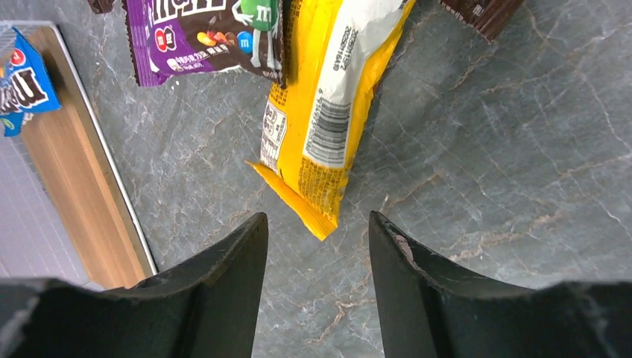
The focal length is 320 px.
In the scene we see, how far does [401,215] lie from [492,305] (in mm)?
119

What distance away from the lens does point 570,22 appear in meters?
0.102

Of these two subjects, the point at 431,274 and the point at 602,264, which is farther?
the point at 602,264

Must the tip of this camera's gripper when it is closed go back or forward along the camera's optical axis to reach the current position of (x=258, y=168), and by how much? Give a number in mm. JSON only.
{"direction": "forward", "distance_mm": 33}

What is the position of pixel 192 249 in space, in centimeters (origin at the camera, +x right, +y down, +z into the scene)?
(-11.5, 6.2, 28.8)

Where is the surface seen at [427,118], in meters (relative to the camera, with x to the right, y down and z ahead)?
(0.045, -0.026, 0.137)

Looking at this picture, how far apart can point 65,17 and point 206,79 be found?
0.168 m

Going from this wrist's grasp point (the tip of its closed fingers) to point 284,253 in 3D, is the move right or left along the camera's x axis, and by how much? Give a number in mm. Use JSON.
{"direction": "left", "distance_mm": 23}

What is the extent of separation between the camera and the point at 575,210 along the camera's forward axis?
0.393 feet

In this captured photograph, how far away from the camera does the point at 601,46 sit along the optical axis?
0.100 meters

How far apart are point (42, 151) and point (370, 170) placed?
40.6 centimetres

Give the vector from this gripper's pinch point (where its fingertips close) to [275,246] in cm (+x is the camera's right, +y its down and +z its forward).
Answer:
(-3.0, 2.7, 7.3)

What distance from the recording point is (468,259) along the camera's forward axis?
0.149m

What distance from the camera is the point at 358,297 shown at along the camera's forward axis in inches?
7.77

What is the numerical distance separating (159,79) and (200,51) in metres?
0.055

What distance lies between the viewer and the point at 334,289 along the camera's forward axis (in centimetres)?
20.6

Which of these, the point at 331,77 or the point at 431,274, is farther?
the point at 331,77

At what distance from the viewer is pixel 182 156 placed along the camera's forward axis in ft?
0.801

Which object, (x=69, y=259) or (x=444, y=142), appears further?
(x=69, y=259)

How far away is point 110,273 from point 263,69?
1.254 feet

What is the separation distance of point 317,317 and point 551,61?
19.7 centimetres

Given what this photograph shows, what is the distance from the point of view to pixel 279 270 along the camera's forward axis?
23.0 cm

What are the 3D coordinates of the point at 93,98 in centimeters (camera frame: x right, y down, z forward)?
(-20.5, -7.3, 28.8)

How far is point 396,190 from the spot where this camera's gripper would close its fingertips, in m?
0.042

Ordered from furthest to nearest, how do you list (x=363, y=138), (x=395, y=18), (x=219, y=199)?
(x=219, y=199), (x=363, y=138), (x=395, y=18)

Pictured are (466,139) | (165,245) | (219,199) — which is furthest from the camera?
(165,245)

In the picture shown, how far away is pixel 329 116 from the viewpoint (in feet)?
0.438
